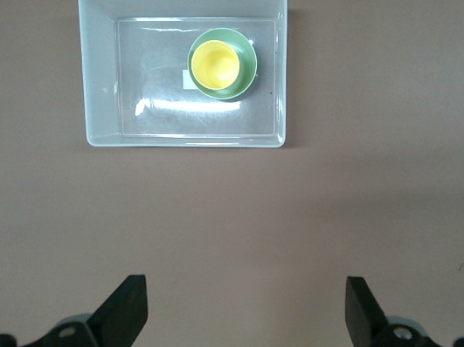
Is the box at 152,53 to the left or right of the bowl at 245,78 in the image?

left

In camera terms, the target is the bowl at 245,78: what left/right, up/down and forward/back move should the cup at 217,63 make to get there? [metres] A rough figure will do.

0.05 m right, then 0.02 m down, then 0.02 m forward

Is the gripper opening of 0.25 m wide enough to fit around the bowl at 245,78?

yes

